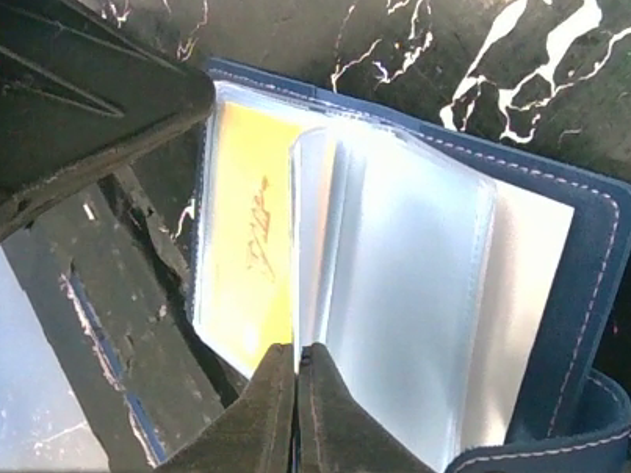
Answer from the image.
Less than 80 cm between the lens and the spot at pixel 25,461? yes
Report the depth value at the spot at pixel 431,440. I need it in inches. 6.8 in
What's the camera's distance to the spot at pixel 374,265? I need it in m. 0.174 m
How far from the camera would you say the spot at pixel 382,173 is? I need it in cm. 17.3 cm
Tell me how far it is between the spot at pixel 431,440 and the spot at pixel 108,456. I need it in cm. 24.3 cm
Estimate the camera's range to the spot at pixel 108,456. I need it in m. 0.359 m
